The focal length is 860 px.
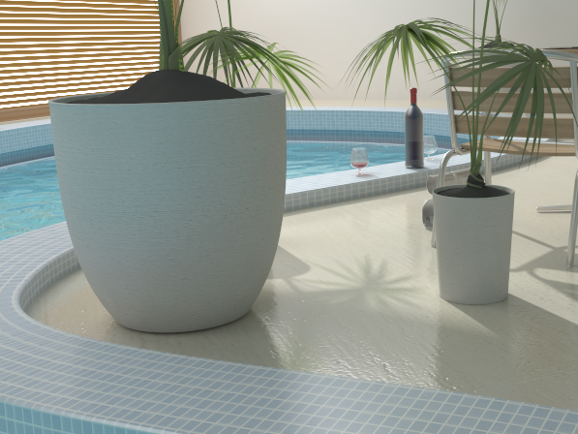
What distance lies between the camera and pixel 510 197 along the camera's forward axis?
2486 millimetres

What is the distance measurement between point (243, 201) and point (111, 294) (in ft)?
1.46

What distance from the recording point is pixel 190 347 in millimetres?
2296

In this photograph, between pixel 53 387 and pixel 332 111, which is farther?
pixel 332 111

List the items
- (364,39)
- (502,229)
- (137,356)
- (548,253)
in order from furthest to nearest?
(364,39) → (548,253) → (502,229) → (137,356)

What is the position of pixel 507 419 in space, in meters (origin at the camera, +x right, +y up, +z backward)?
(0.41, -0.38, -1.59)

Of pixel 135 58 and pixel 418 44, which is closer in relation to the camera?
pixel 418 44

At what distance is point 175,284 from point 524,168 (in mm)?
3260

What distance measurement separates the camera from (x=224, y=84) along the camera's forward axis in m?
2.39

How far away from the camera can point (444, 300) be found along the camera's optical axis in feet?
8.47

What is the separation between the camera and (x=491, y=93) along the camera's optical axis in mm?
2125

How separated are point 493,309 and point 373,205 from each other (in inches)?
64.9

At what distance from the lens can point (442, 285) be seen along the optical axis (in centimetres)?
259

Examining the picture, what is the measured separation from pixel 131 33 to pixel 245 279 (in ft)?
32.7

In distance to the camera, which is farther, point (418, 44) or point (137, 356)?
point (418, 44)

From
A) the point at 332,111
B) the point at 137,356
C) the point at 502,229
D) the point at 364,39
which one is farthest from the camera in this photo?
the point at 364,39

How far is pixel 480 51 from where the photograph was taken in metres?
2.21

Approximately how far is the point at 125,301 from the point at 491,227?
1.05 m

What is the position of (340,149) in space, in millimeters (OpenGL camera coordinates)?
(495, 648, -8226)

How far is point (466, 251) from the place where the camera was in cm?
249

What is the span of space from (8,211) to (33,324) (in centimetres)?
365

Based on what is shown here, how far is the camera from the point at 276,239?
2.47 m

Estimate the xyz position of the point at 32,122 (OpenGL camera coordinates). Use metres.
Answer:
(-2.48, 0.92, -8.46)
